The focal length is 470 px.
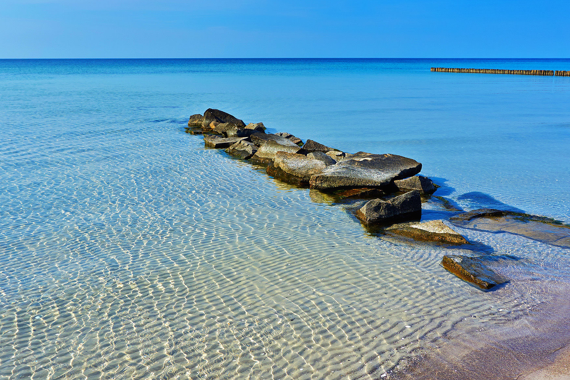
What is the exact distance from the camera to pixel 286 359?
519 cm

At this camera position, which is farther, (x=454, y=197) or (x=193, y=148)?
(x=193, y=148)

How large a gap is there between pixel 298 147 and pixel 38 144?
998 centimetres

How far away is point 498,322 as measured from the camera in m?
5.78

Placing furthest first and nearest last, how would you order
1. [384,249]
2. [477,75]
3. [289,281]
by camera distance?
[477,75] > [384,249] > [289,281]

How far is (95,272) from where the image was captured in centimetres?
737

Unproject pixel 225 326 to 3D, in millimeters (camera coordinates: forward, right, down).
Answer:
(5834, -730, 1699)

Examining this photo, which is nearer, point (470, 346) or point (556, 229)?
point (470, 346)

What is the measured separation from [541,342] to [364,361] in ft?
7.00

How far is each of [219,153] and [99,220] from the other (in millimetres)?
7775

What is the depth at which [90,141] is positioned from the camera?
62.3 feet

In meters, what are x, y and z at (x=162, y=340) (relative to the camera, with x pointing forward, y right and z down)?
(5.59, -1.44, 1.78)

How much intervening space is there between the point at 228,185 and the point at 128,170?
345 centimetres

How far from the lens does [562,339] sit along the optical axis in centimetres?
537

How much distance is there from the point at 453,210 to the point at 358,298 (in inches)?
196

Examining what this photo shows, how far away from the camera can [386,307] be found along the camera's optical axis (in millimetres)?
6234

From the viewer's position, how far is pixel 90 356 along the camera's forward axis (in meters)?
5.32

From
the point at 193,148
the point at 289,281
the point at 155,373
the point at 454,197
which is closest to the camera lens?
the point at 155,373

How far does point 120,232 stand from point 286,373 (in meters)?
5.25

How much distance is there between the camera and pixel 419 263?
7.59 metres

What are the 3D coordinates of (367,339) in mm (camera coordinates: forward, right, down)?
(5512, 981, 1781)

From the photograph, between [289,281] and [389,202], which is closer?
[289,281]

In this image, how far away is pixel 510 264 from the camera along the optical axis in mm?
7467
